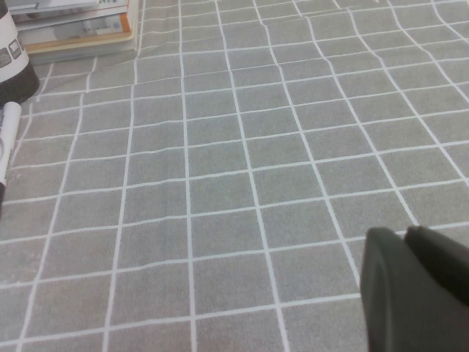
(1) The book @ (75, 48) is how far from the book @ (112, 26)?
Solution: 1.9 in.
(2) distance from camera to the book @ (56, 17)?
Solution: 18.7 in.
